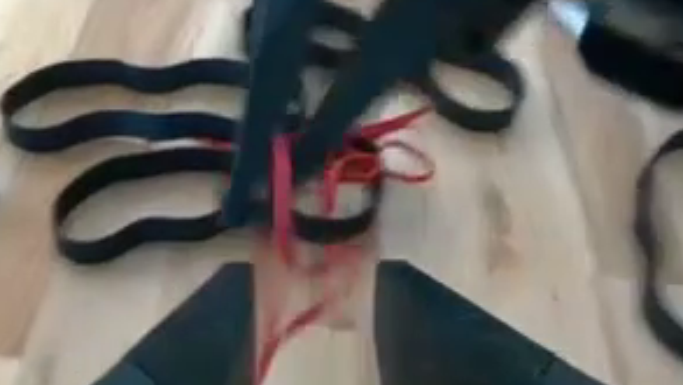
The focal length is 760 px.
Tell which is farther away: pixel x=381, y=96 or pixel x=61, y=232. pixel x=61, y=232
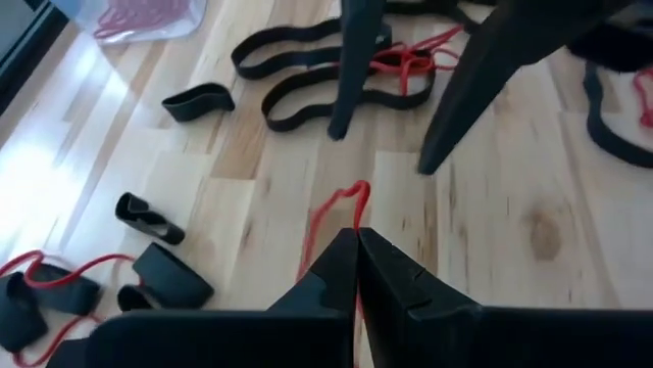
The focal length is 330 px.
Tell which is farther away: pixel x=593, y=169 or pixel x=32, y=19. pixel x=32, y=19
